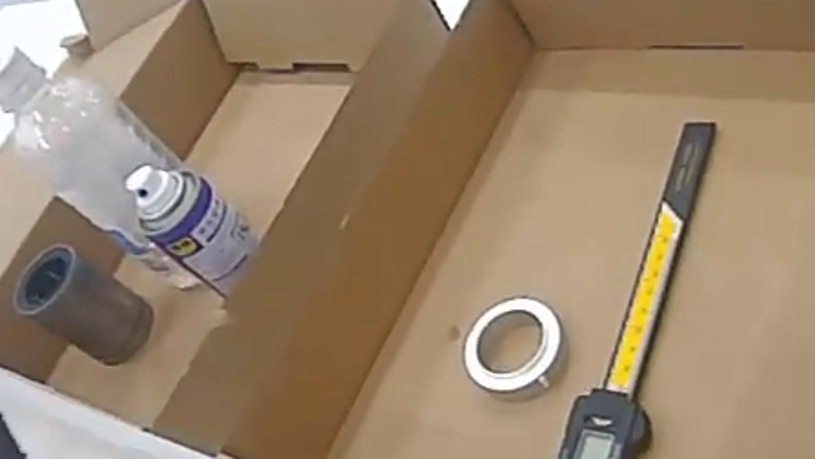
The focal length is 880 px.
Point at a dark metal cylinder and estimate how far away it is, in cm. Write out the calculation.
Position in the image: (62, 294)
Opposite edges: (27, 269), (145, 342)
Size in pixels = √((145 − 27)² + (342 − 269)²) = 139 px
Physical size ≈ 8.7 cm
Depth = focal length × physical size / size in pixels = 880 × 8.7 / 139 = 55.1 cm
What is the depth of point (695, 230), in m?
0.422
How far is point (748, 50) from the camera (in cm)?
46.1
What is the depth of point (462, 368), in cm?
44.2
